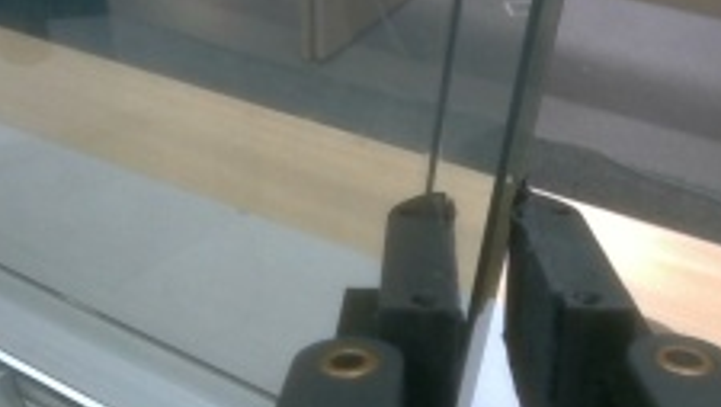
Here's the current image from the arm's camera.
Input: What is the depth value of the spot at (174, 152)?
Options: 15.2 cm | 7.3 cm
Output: 15.2 cm
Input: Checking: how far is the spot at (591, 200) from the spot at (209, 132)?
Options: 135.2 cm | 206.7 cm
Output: 135.2 cm
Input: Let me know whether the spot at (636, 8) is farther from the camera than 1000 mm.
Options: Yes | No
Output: Yes
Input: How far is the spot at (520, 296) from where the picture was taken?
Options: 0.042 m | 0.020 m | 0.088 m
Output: 0.088 m
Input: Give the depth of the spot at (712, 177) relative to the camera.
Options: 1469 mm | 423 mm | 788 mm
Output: 1469 mm
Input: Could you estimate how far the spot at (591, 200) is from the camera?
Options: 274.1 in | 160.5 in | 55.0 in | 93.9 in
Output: 55.0 in
